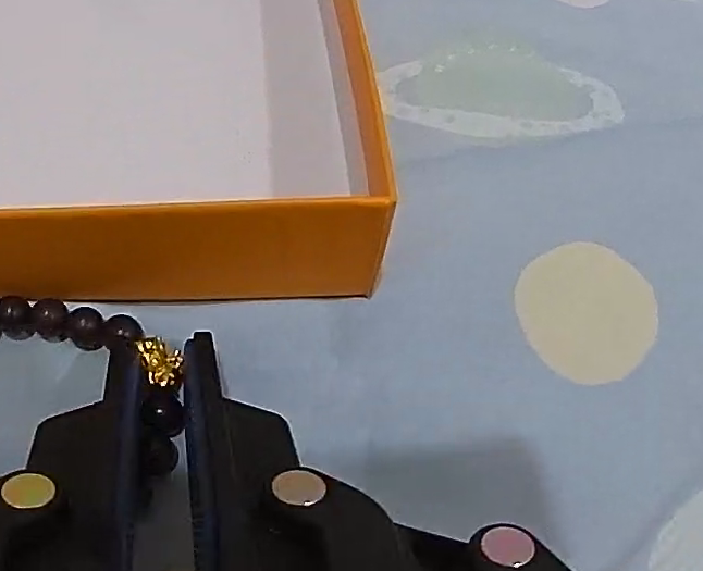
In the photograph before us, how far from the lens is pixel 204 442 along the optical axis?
0.303ft

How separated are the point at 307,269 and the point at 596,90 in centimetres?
11.0

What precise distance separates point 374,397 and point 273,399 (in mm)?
20

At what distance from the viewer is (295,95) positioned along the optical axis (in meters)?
0.17

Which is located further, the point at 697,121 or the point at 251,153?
the point at 697,121

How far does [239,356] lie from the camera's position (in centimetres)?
13.2

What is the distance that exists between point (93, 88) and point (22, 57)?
3.0 centimetres

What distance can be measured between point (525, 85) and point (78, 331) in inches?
5.26

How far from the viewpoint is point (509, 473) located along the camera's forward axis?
12.6 centimetres

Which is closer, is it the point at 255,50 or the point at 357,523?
the point at 357,523

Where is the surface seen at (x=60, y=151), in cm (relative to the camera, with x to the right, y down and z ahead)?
(-7.2, -3.3, 15.5)

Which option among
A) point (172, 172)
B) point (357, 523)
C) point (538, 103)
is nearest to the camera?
point (357, 523)

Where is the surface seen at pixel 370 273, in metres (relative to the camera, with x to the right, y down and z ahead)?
(0.004, -0.002, 0.133)

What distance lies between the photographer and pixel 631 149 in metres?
0.17

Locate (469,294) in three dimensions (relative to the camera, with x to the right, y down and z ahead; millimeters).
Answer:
(26, 2, 145)

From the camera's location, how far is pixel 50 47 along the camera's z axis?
175 millimetres

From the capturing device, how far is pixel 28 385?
0.12 m

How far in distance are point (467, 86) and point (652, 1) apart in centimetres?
9.6

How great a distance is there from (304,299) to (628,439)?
76mm

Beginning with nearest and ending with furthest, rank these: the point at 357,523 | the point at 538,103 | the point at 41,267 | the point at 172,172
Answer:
1. the point at 357,523
2. the point at 41,267
3. the point at 172,172
4. the point at 538,103

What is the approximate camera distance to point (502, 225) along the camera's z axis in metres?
0.15

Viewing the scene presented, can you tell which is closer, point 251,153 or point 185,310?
point 185,310

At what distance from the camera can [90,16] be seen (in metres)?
0.18
